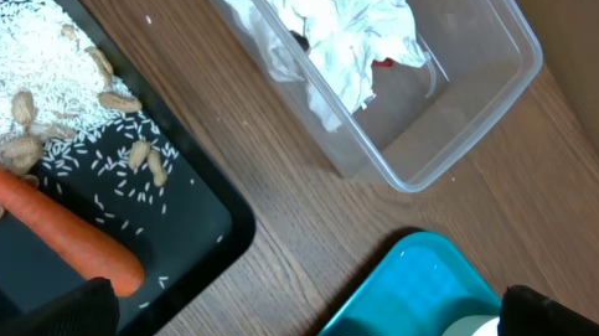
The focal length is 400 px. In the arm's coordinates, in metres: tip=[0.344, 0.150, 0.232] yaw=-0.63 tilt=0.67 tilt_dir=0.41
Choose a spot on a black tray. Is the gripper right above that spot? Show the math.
Black tray: pixel (4, 274)
Going straight down, the gripper lands at: (194, 232)
Gap right in the image ≈ -0.124 m
Gap up in the image ≈ -0.026 m
Image right, in the arm's axes = (cos(yaw), sin(yaw)) = (cos(-0.63), sin(-0.63)) = (0.808, -0.589)
Image up, in the arm's axes = (-sin(yaw), cos(yaw)) = (0.589, 0.808)
Move = gap right * image right + gap up * image up = -0.124 * (0.808, -0.589) + (-0.026) * (0.589, 0.808) = (-0.116, 0.052) m
New position = tip + move = (0.344, 0.150) + (-0.116, 0.052) = (0.228, 0.202) m
Length of the move = sqrt((-0.116)^2 + 0.052^2) = 0.127 m
Lined up (within 0.02 m)? 0.127 >= 0.02, so no
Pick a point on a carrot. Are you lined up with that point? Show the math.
Carrot: pixel (92, 252)
Going straight down, the gripper lands at: (194, 232)
Gap right in the image ≈ -0.069 m
Gap up in the image ≈ -0.009 m
Image right, in the arm's axes = (cos(yaw), sin(yaw)) = (cos(-0.63), sin(-0.63)) = (0.808, -0.589)
Image up, in the arm's axes = (-sin(yaw), cos(yaw)) = (0.589, 0.808)
Move = gap right * image right + gap up * image up = -0.069 * (0.808, -0.589) + (-0.009) * (0.589, 0.808) = (-0.061, 0.033) m
New position = tip + move = (0.344, 0.150) + (-0.061, 0.033) = (0.283, 0.183) m
Length of the move = sqrt((-0.061)^2 + 0.033^2) = 0.069 m
Lined up (within 0.02 m)? 0.069 >= 0.02, so no
